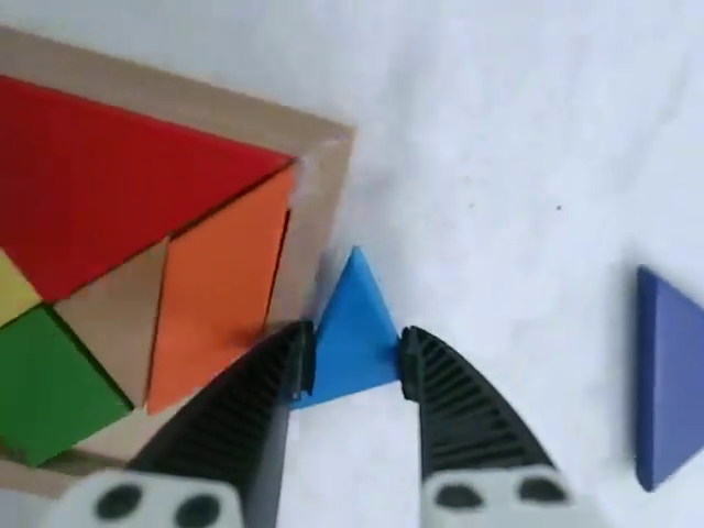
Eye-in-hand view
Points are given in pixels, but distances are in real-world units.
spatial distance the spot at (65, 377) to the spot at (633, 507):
16.4 centimeters
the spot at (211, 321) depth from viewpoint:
11.7 centimeters
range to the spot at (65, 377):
12.2 centimeters
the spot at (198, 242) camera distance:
11.0 centimeters
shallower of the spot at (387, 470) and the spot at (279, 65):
the spot at (279, 65)
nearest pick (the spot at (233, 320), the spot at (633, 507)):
the spot at (233, 320)
